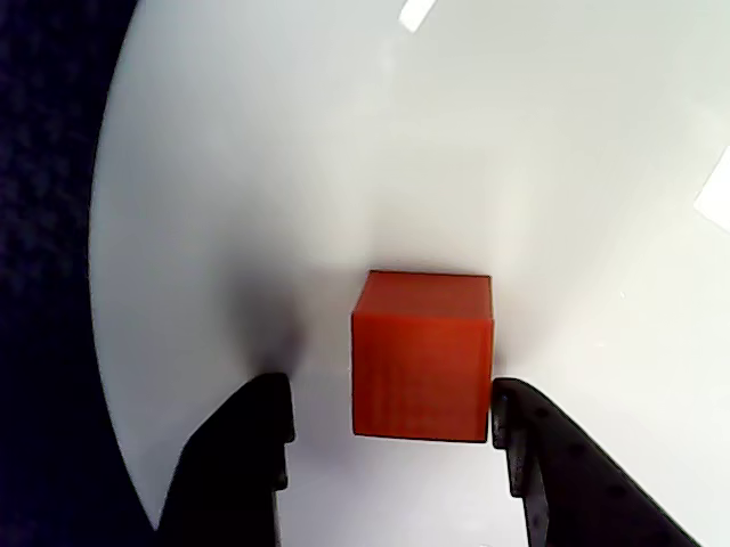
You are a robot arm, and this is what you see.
Where along the depth axis is the spot at pixel column 397, row 381, counting from the camera? I need it in inches.
3.6 inches.

Straight-line distance, the spot at pixel column 161, row 237 to the spot at pixel column 435, row 107? I need it in inches.
2.2 inches.

Can you tell how far the spot at pixel column 487, row 78 is from the camera? I need it in inches.
3.9 inches.

What is the distance between the camera and the spot at pixel column 691, row 72? I need it in inches.
3.8 inches.

What is the depth value of the spot at pixel column 435, row 107? I need it in inches.
4.0 inches.

